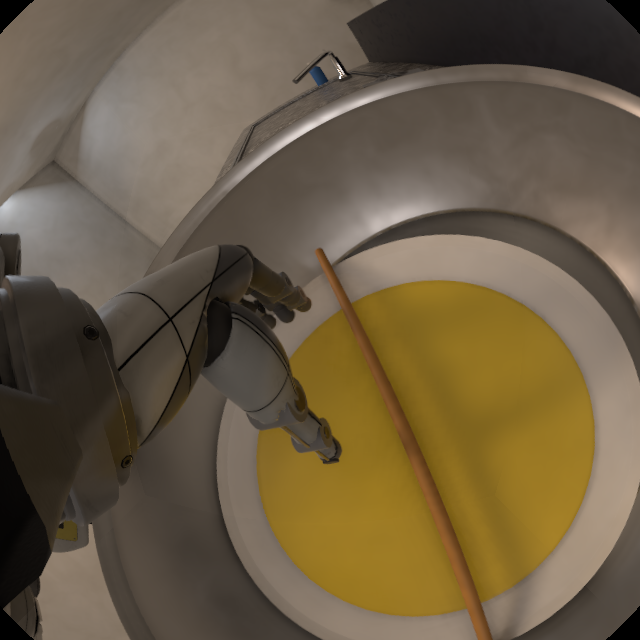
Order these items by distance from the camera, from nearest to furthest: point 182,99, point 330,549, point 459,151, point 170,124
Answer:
1. point 330,549
2. point 459,151
3. point 182,99
4. point 170,124

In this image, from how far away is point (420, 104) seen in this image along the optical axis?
10.22 inches

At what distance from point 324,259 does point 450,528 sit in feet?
0.888

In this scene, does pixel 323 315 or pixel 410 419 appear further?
pixel 323 315

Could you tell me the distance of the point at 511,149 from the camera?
8.34 inches

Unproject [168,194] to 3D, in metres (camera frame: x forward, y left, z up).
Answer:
(2.616, 1.916, 1.587)

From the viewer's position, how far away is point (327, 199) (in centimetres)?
34.1

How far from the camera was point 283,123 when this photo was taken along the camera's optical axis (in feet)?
3.522

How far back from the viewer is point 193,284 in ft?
0.253

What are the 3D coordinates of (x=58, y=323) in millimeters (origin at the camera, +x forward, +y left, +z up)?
(31, 49, -1)

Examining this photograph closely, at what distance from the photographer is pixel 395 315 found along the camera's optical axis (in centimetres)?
23.6

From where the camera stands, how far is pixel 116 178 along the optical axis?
2195mm

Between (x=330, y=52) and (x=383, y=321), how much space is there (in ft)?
5.757

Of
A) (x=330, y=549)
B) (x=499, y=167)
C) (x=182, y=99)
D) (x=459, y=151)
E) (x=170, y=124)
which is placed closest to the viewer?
(x=330, y=549)

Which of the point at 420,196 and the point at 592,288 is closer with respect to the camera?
the point at 592,288

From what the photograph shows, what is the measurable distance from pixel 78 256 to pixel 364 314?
334.3cm

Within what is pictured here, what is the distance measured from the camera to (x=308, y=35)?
1.378 m

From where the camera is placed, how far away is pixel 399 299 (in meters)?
0.241

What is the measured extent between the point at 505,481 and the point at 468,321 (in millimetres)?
134

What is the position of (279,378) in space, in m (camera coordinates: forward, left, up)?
(0.097, 0.016, -0.023)

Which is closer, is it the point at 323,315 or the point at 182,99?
the point at 323,315

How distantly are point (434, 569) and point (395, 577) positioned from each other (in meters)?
0.031

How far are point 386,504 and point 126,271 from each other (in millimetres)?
3567
